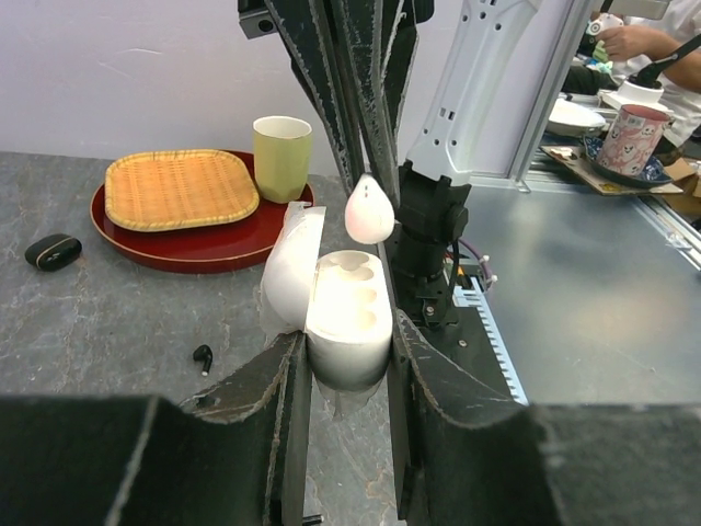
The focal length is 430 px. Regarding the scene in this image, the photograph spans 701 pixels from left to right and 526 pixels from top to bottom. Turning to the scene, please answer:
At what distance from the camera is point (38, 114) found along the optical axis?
69.3 centimetres

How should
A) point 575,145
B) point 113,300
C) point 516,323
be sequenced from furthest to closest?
point 575,145
point 516,323
point 113,300

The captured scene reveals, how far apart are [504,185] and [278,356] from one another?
77.9 cm

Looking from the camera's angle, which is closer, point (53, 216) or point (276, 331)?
point (276, 331)

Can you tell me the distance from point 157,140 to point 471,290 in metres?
0.576

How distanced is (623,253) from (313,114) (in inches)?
21.70

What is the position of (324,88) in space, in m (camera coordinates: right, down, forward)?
(-0.010, -0.054, 0.130)

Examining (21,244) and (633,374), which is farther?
(21,244)

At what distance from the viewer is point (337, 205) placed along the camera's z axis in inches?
26.86

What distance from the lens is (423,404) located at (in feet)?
0.247

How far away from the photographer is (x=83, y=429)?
0.033 metres

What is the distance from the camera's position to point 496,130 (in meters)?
0.775

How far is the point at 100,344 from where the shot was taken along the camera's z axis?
1.394 feet

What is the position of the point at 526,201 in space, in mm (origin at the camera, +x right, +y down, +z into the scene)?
(304, -114, 768)

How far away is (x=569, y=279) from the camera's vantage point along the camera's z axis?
1.969 feet

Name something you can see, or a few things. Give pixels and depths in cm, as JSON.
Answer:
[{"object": "white charging case", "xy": [348, 312], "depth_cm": 11.9}]

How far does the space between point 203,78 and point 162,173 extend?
0.167m

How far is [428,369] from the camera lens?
0.309 feet
